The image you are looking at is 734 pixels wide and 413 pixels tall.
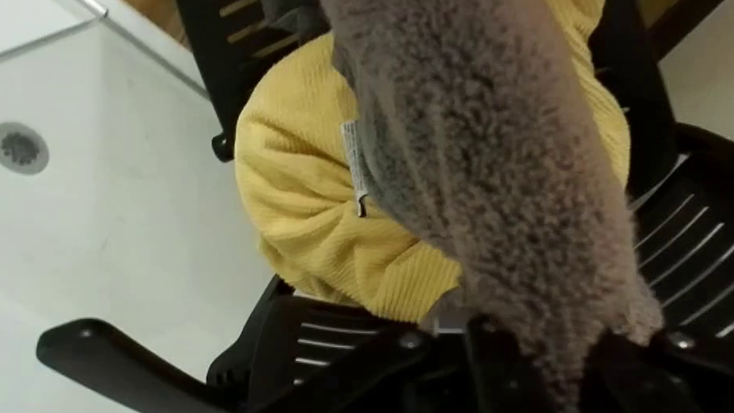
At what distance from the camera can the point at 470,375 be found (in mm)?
106

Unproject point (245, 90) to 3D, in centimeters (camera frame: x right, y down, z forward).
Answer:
(-12.0, -11.5, 59.8)

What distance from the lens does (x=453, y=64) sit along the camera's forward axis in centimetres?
12.9

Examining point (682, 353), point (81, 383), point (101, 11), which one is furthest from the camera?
point (101, 11)

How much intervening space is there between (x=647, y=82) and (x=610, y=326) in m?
0.565

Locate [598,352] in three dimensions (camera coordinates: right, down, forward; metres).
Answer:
(0.047, 0.030, 0.114)

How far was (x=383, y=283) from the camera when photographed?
0.544 metres

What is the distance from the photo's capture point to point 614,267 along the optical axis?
0.117 meters

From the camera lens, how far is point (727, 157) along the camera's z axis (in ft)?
1.673

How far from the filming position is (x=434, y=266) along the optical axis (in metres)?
0.498

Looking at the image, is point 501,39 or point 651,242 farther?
point 651,242

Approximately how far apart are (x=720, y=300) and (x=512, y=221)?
1.326 ft

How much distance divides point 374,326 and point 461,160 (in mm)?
418

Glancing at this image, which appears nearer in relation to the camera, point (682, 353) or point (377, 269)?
point (682, 353)

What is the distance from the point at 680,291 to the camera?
473 millimetres

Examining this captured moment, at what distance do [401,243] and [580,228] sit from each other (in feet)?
1.391

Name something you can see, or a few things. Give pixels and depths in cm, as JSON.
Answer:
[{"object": "towel", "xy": [482, 118], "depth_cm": 12.7}]

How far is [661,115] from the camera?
582 millimetres
